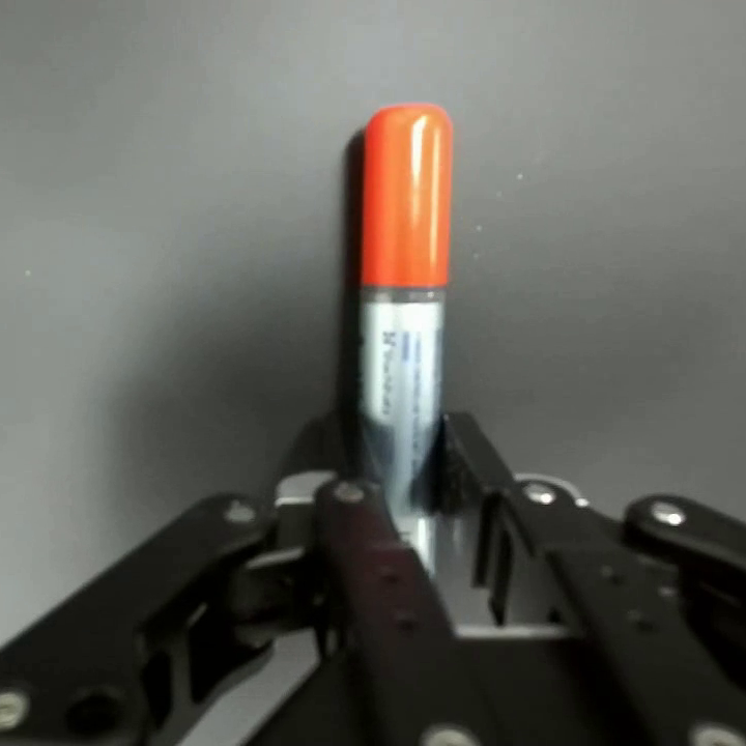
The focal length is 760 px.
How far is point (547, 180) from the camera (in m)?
0.173
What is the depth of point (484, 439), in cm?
15.4
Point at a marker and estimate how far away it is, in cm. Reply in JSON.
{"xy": [409, 131], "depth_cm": 15.2}
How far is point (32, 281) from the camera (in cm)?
16.6
